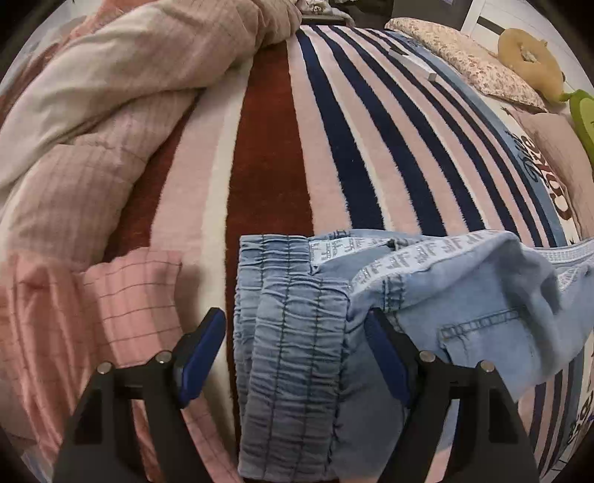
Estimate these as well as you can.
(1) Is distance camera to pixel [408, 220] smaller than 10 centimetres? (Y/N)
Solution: N
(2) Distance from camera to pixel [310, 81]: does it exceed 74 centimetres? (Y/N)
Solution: N
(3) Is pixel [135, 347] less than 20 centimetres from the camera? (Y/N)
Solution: Y
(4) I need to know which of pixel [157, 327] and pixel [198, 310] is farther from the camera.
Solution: Pixel [198, 310] is farther.
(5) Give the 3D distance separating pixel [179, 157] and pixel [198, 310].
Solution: That's roughly 17.8 centimetres.
